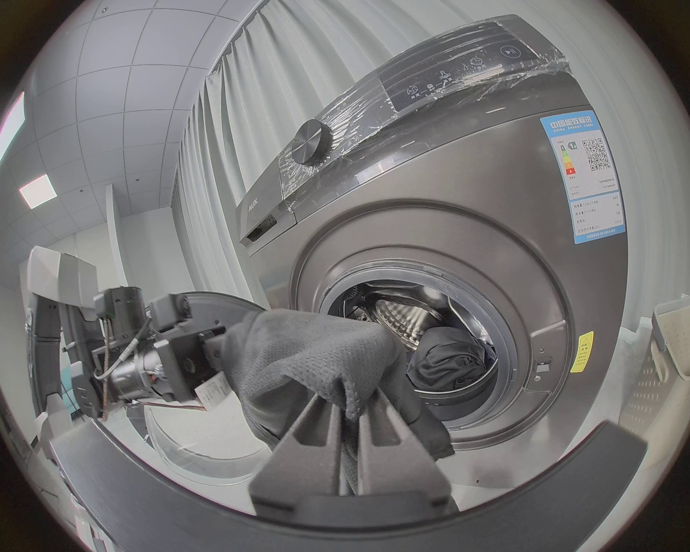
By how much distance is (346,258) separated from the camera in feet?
0.86

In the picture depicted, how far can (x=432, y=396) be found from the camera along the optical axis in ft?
1.06

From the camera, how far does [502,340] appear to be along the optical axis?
164mm

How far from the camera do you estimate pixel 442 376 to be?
0.33m

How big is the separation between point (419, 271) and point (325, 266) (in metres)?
0.14

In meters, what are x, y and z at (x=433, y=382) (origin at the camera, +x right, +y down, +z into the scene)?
(0.185, 0.226, 0.341)

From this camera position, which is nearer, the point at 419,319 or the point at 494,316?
the point at 494,316

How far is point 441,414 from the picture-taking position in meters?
0.27

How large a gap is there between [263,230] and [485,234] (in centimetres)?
35.5

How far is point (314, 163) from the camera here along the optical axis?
0.21 metres

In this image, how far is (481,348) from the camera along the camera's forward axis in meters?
0.35

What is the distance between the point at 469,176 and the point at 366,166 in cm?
10.5

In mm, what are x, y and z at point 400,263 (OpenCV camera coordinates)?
(63, -14, 211)

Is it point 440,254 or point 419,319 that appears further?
point 419,319

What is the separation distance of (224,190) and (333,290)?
1567 mm

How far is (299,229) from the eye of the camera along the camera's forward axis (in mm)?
278

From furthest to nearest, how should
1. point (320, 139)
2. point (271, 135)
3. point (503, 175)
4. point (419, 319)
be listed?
point (271, 135)
point (419, 319)
point (320, 139)
point (503, 175)

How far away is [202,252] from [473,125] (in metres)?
2.74

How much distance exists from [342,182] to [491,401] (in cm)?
35.6

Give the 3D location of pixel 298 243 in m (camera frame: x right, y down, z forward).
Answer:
(-0.077, -0.052, 0.293)

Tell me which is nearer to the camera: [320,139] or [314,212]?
[320,139]

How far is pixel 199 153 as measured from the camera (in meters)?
1.36

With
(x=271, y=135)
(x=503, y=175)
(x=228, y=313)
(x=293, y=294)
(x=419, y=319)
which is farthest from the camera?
(x=271, y=135)
